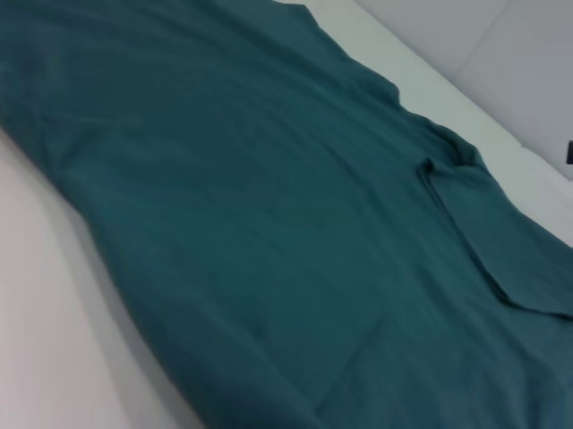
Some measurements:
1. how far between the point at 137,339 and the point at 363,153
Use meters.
About 0.332 meters apart.
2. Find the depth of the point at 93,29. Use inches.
Close to 16.9 inches.
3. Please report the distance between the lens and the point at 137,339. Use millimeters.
I'd estimate 227 millimeters.
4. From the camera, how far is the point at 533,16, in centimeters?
I'd estimate 93.3 centimeters.
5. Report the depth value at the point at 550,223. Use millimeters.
Roughly 648 millimeters.
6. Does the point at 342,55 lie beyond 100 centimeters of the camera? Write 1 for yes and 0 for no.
0
